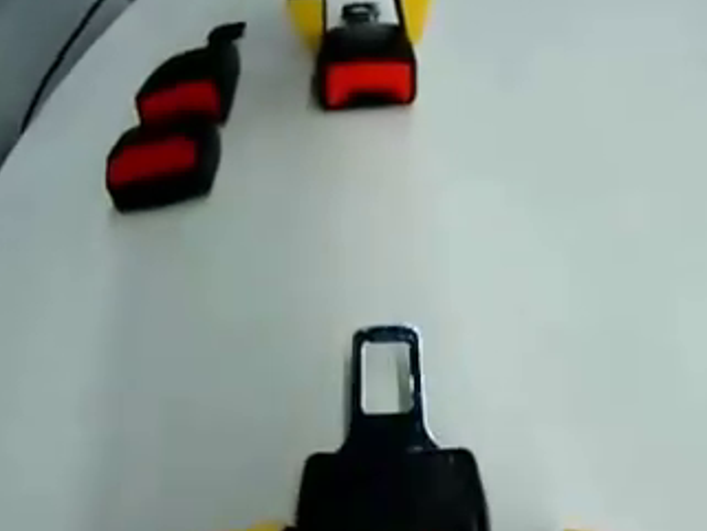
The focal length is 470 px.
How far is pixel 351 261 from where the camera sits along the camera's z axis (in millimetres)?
183

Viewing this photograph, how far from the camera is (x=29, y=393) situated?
0.16 metres

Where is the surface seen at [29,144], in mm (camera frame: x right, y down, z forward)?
(-242, -98, 278)

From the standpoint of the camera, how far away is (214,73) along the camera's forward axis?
224mm

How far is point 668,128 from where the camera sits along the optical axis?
0.771 feet

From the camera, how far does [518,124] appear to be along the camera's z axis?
0.763ft

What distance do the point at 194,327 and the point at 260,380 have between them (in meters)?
0.04

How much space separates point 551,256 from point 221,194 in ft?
0.49

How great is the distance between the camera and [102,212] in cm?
21.7

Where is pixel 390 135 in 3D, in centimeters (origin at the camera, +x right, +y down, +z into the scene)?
(1.8, -6.6, 23.0)

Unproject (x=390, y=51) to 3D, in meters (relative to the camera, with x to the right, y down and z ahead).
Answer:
(0.017, -0.111, 0.222)

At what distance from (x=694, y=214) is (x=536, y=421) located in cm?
14.9

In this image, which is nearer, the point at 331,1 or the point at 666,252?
the point at 666,252

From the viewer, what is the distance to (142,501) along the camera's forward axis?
0.432 ft

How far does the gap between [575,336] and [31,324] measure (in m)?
0.23

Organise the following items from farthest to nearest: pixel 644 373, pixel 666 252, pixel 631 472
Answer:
pixel 666 252 → pixel 644 373 → pixel 631 472

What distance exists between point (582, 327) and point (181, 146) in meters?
0.18

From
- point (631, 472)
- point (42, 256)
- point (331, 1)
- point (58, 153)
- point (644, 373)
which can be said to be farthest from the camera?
point (331, 1)

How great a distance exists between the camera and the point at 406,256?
18.3cm

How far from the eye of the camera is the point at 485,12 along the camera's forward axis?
0.33 m

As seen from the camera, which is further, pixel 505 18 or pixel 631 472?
pixel 505 18

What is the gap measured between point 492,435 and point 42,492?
0.17 meters
